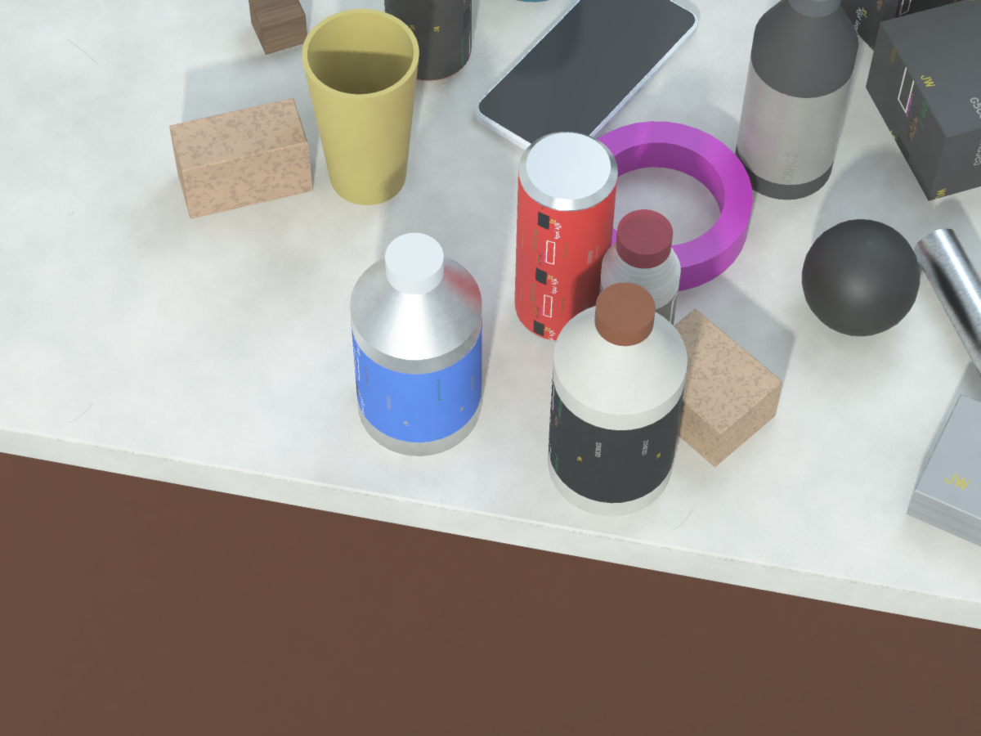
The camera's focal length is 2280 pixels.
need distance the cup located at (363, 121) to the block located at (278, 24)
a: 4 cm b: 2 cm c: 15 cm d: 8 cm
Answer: c
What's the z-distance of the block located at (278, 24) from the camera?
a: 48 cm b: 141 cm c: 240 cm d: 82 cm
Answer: b
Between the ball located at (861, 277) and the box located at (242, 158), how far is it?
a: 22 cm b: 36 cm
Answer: b
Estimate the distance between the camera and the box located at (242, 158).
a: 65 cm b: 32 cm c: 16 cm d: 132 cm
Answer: d
